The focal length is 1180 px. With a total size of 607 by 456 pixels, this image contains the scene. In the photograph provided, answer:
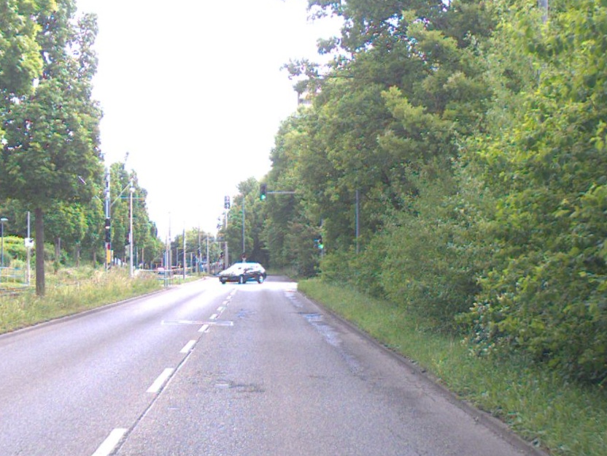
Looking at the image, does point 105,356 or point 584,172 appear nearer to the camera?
point 584,172

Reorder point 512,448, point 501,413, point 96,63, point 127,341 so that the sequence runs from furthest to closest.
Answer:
point 96,63
point 127,341
point 501,413
point 512,448

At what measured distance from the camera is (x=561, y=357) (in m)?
12.2

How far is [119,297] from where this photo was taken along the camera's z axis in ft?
148

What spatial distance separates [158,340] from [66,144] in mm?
11063

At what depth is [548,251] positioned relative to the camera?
11535 millimetres

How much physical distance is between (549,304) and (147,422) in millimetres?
4034

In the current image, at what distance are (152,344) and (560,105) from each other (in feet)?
36.8

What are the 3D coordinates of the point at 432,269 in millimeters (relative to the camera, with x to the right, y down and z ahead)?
(2304, 711, 21100)

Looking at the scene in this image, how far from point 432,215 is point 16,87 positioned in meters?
7.96

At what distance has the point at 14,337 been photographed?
2295cm

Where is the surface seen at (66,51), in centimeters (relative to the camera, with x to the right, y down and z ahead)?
(-673, -476, 3347)

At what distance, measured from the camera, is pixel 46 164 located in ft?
105

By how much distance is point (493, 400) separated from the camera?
11.7m

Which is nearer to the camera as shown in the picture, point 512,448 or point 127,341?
point 512,448

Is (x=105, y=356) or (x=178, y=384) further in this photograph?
(x=105, y=356)

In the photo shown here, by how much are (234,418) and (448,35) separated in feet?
57.3

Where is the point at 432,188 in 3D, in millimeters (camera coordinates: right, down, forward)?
(2460, -702, 22455)

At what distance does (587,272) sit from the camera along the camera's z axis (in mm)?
8819

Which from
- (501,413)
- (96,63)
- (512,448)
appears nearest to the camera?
(512,448)

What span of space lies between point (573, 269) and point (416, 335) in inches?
432

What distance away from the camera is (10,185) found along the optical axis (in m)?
34.5

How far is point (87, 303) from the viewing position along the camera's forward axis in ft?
122
